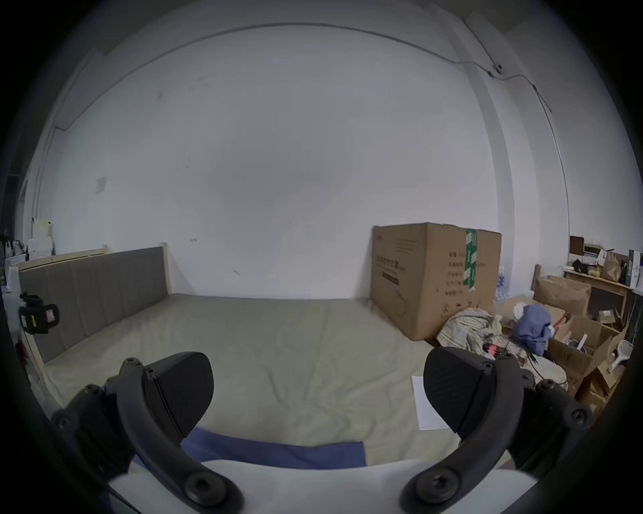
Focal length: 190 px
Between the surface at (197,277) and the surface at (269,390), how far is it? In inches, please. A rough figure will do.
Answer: My estimate is 42 inches.
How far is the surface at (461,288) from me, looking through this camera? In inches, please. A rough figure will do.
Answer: Depth: 27 inches.
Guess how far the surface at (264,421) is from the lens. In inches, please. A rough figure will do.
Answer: That's 13 inches.
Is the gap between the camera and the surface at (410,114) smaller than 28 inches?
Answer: no
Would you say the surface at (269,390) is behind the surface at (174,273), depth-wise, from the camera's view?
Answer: no
